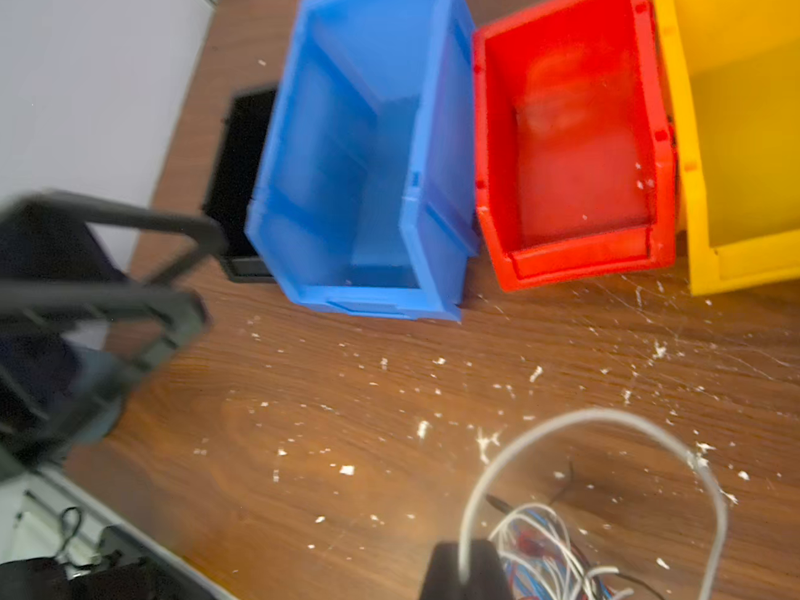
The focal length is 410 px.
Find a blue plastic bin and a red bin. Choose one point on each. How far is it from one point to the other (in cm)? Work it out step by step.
Blue plastic bin: pixel (362, 205), depth ≈ 43.9 cm
Red bin: pixel (577, 210), depth ≈ 34.3 cm
Offset across the image ≈ 19.8 cm
Depth offset = 43.9 - 34.3 = 9.6 cm
Straight-line distance = √(offset across the image² + depth offset²) = √(19.8² + 9.6²) = 22.0 cm
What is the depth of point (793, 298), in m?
0.273
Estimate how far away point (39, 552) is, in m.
0.510
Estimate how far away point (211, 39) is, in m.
0.651
